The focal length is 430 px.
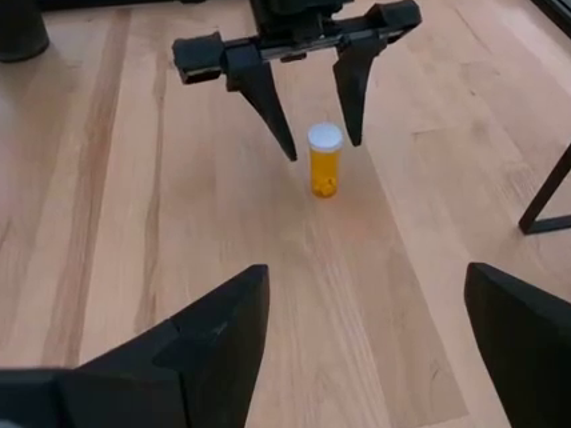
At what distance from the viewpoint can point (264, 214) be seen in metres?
0.355

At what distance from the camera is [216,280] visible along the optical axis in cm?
32.0

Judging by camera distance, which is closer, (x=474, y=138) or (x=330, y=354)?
(x=330, y=354)

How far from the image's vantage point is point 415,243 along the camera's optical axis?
32.9cm

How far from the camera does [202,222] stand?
13.90 inches

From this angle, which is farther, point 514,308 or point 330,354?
point 330,354

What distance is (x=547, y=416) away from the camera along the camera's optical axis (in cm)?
7.0

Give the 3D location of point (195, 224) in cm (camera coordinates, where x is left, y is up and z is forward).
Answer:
(7.1, -0.8, 35.2)

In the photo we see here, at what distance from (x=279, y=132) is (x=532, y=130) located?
10.32 inches

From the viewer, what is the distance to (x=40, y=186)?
38.6cm

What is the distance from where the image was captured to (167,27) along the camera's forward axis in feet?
1.783

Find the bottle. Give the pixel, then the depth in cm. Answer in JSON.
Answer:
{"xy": [323, 164], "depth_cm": 33.1}

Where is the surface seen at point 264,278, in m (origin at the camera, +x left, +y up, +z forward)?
(0.004, -0.015, 0.100)

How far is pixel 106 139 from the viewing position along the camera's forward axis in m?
0.419

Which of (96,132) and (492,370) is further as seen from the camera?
(96,132)

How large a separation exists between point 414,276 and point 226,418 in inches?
10.17

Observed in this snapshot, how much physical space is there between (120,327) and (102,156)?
17.3 centimetres
